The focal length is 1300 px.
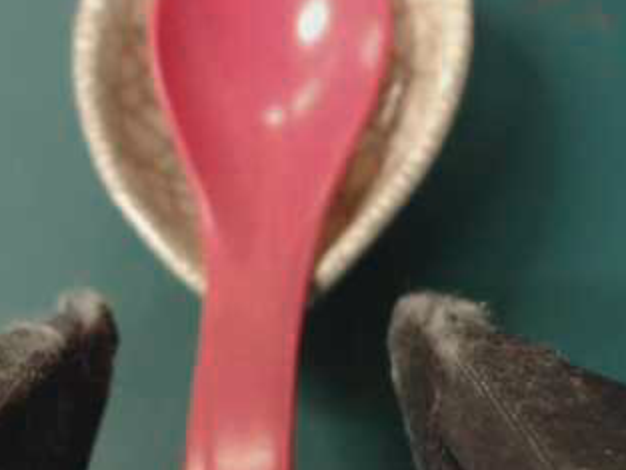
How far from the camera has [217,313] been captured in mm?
168

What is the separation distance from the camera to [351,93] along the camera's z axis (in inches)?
7.66

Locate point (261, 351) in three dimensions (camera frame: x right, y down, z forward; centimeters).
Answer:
(-0.6, 1.4, 16.2)

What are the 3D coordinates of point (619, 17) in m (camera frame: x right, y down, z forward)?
(0.053, -0.037, 0.227)

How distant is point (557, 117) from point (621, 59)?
0.02 metres

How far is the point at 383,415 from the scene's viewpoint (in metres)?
0.19

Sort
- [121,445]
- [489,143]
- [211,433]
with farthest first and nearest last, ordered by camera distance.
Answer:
[489,143], [121,445], [211,433]

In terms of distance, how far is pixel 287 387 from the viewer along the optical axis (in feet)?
0.52

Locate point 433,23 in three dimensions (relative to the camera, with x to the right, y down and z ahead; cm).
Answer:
(1.8, -3.2, 19.8)

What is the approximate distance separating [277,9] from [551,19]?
0.05 metres

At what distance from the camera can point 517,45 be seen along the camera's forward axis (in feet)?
0.74

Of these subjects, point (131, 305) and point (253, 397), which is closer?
point (253, 397)

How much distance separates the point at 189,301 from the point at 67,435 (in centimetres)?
6.1

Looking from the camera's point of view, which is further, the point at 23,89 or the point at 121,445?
the point at 23,89

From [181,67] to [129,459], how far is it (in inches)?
2.36

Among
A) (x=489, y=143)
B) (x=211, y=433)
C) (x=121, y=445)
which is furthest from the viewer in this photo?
(x=489, y=143)

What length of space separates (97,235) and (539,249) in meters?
0.07

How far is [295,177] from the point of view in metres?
0.19

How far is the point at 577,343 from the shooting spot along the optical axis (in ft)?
0.63

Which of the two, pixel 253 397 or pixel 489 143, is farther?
pixel 489 143

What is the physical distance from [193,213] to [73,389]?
0.05 metres

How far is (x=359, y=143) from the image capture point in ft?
0.67

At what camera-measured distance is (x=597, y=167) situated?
0.21m
